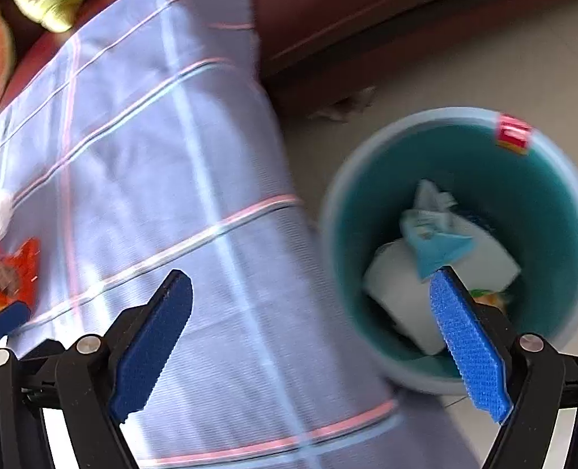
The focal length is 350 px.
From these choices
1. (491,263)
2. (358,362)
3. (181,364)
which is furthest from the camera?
(491,263)

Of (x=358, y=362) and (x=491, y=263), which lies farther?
(x=491, y=263)

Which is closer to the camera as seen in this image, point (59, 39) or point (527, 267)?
point (527, 267)

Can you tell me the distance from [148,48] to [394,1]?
369 millimetres

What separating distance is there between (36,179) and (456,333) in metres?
0.45

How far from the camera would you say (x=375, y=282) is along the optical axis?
35.1cm

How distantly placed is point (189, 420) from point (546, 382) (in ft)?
0.72

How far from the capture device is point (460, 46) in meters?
0.71

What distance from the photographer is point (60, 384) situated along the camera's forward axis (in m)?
0.06

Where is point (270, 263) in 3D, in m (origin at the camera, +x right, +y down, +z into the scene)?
(-0.012, 0.019, 0.219)

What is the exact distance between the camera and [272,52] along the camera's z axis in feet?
1.49

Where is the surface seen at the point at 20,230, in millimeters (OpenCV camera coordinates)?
(-326, 10, 331)

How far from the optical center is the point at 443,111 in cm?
26.5

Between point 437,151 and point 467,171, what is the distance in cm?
5.4

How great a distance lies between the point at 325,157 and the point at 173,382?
63.8 cm

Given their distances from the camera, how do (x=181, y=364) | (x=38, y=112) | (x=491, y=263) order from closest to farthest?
(x=181, y=364), (x=491, y=263), (x=38, y=112)

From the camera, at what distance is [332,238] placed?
0.28m

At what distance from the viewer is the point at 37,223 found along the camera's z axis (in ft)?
1.05

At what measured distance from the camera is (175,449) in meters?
0.21

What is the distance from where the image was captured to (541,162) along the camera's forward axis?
238 millimetres

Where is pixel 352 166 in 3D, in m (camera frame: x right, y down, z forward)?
(0.052, -0.055, 0.279)

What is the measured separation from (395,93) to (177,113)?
62.9 cm

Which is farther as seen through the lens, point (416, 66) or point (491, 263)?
point (416, 66)
